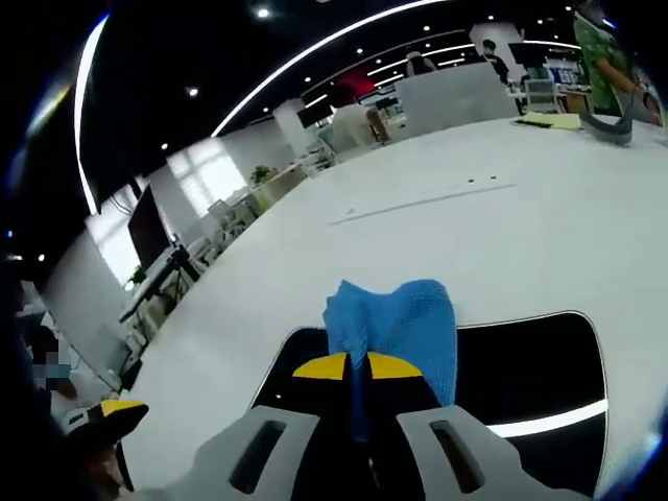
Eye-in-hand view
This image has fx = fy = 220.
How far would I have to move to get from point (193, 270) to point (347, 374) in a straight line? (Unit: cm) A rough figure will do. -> Roughly 82 cm
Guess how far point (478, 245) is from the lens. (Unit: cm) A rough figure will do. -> Roughly 17 cm
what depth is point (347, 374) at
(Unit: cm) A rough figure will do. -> Roughly 9 cm
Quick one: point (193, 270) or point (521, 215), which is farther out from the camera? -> Point (193, 270)
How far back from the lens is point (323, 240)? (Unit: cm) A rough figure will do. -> Roughly 33 cm
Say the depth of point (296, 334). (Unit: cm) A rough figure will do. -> Roughly 18 cm
